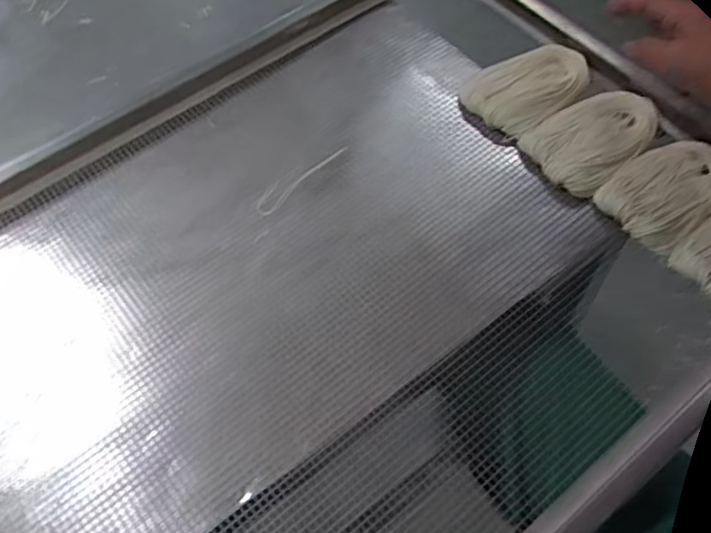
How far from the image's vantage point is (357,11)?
0.87 metres

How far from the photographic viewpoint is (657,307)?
4.424 feet

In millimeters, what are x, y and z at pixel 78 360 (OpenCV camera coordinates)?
(-248, 84, 599)

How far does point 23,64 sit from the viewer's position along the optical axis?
0.81 metres

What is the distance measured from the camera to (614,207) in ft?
2.15

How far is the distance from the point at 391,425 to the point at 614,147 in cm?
38.2

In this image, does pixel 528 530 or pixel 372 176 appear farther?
pixel 372 176

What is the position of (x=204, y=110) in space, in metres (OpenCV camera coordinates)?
(-0.165, -0.170, 0.731)

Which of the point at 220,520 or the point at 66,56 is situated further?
the point at 66,56

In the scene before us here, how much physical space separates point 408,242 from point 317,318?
119 millimetres

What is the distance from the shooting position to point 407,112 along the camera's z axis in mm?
738

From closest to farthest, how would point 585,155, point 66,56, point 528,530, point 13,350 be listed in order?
1. point 528,530
2. point 13,350
3. point 585,155
4. point 66,56

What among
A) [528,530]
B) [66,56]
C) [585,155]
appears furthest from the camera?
[66,56]

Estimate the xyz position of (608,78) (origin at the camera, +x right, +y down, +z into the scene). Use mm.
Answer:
(279, -208, 741)

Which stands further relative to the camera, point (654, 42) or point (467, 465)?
point (654, 42)

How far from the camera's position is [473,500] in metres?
0.52

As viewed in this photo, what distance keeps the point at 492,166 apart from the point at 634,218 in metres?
0.14

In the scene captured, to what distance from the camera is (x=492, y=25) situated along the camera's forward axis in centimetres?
81.4

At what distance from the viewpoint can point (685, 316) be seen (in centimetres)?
136.1

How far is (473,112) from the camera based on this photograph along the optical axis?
2.390 ft

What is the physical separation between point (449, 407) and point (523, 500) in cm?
9.2

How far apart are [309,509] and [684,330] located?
1114 mm

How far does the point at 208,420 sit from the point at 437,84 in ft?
1.48
